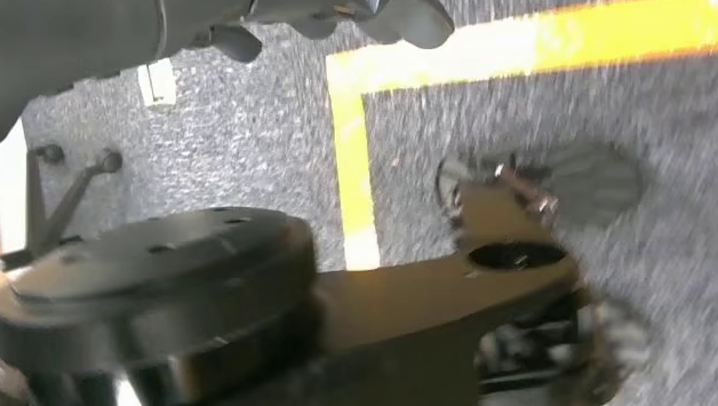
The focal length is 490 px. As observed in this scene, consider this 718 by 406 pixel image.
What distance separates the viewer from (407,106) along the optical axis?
27.96 inches

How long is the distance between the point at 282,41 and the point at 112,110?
63.5 centimetres

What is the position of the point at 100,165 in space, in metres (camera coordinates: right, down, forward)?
(-0.675, -0.098, 1.233)

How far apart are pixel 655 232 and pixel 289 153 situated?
1.836ft

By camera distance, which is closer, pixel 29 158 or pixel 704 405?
pixel 704 405

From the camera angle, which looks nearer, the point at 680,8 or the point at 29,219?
the point at 680,8

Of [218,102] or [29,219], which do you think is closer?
[218,102]

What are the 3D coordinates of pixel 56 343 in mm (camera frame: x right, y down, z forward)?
(-87, 41, 137)

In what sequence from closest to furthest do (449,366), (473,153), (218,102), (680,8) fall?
1. (449,366)
2. (680,8)
3. (473,153)
4. (218,102)

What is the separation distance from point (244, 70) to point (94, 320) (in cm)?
82.4

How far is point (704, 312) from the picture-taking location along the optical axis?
55.6 centimetres

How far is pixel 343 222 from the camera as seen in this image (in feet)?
2.753

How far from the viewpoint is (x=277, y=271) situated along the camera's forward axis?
162 mm

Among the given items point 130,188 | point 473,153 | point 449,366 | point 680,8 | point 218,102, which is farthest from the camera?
point 130,188

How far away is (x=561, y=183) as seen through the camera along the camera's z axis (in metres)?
0.586

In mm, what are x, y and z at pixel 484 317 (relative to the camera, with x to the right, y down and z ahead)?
(48, 44, 199)

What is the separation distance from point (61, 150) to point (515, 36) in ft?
4.502

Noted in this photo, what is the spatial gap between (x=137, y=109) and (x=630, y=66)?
1019 mm

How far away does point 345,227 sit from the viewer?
2.752 ft

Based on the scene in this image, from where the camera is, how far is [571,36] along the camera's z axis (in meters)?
0.563

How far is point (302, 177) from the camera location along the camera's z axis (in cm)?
87.1

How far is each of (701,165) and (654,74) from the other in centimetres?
10.3

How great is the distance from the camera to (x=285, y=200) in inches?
35.90
